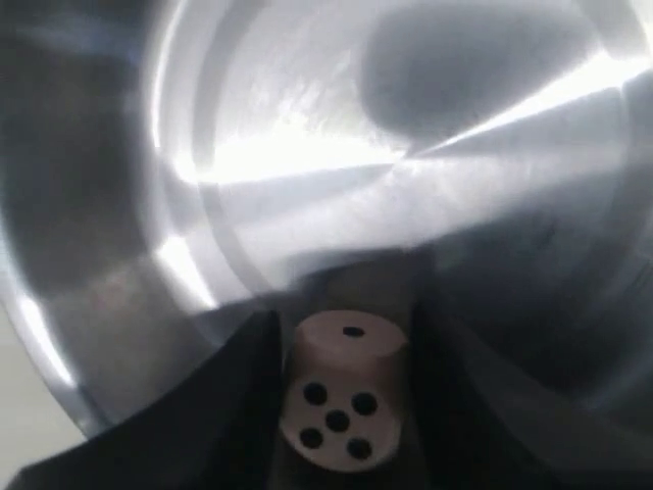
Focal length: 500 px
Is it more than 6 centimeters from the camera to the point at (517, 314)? Yes
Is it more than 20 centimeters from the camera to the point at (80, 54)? No
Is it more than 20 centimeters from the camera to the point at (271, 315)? No
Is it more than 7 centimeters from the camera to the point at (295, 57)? Yes
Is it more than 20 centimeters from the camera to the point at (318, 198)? No
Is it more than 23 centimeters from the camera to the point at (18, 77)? No
